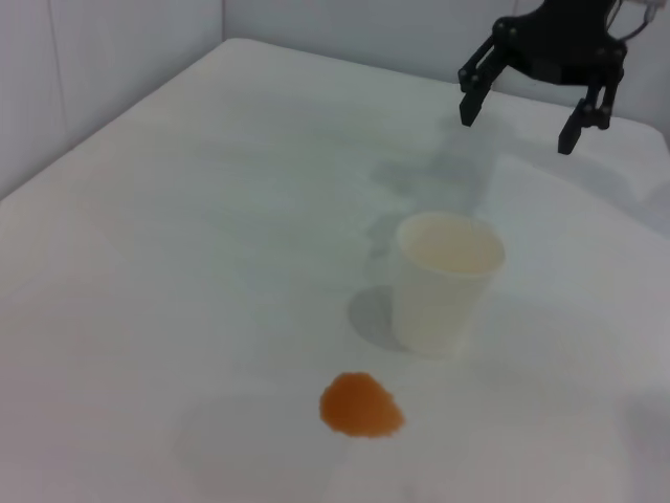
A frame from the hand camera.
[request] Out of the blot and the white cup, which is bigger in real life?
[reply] the white cup
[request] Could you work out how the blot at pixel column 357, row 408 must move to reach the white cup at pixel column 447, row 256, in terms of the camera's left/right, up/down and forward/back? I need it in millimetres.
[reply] right: 66mm, up: 94mm and forward: 52mm
